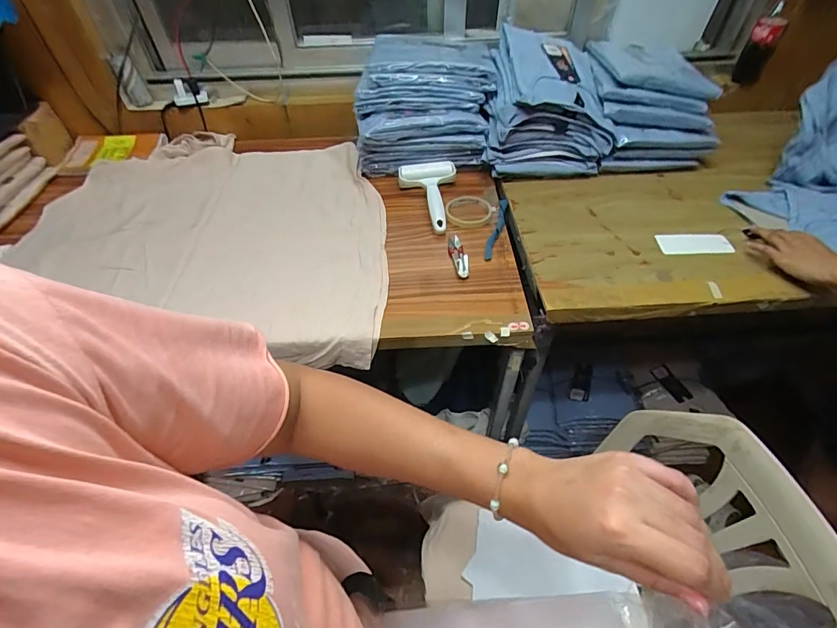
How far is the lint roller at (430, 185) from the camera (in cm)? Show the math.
Edges: (439, 161), (439, 234)
True size ≈ 14.1 cm
Apparent size = 234 − 161 = 73 px
Focal length ≈ 420 px
Distance = focal length × true size / apparent size = 420 × 14.1 / 73 = 81.1 cm
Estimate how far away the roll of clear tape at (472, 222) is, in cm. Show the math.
Edges: (445, 210), (497, 210)
True size ≈ 9.8 cm
Apparent size = 497 − 445 = 52 px
Distance = focal length × true size / apparent size = 420 × 9.8 / 52 = 79.2 cm
